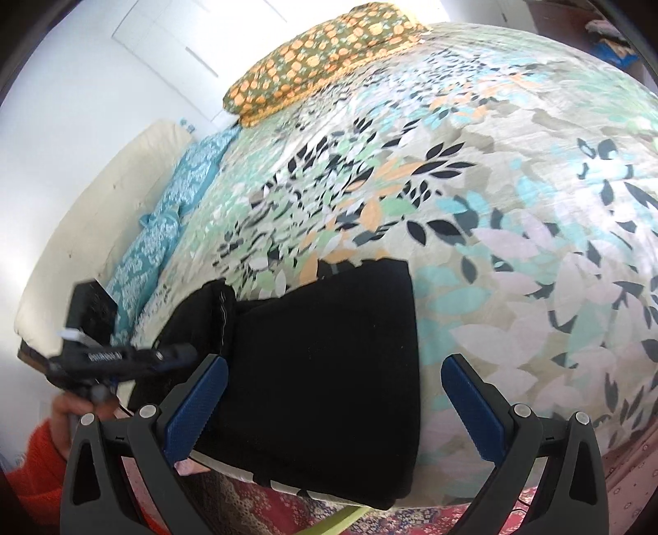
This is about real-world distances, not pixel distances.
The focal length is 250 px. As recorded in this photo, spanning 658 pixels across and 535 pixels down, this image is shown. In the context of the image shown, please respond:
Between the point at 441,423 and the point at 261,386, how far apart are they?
16.2 centimetres

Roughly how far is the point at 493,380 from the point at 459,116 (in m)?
0.38

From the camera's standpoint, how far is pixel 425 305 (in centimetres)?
19.6

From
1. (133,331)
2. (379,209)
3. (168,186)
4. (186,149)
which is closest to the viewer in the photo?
(379,209)

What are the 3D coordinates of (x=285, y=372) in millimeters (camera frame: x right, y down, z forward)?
(-43, 80, 212)

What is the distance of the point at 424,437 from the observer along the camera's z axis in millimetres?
140

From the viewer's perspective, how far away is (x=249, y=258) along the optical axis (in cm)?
41.0

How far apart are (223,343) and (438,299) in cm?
23.2

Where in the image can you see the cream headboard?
(82,230)

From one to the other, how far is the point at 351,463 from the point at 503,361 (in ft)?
0.41

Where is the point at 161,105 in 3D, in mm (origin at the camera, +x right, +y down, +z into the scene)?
(-1597, -1652, 1488)

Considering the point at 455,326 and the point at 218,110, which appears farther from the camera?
the point at 218,110

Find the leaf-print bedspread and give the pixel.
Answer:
(493, 205)

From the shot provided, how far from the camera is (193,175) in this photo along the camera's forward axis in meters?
1.00

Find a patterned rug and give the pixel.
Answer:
(411, 518)

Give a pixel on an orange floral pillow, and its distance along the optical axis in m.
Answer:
[321, 69], 0.790 m

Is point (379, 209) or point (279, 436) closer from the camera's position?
point (279, 436)

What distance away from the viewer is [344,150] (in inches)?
16.84

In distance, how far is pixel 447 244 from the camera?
21.4 centimetres

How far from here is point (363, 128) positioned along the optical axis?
16.97 inches

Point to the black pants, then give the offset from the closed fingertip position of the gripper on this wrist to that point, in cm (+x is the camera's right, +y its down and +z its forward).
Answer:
[324, 350], offset (-0.8, 1.8, 7.2)

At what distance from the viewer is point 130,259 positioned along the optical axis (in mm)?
758
